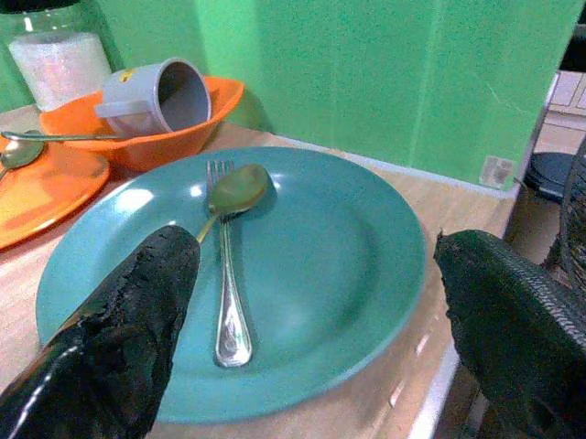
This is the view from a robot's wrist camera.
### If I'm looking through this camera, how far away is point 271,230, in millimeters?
266 mm

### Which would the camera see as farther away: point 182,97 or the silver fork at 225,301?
Point 182,97

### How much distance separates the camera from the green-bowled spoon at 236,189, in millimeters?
272 mm

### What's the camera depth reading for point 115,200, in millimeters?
263 mm

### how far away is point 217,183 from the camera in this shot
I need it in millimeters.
288 mm

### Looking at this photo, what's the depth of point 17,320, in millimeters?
224 mm

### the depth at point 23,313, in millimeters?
228 mm

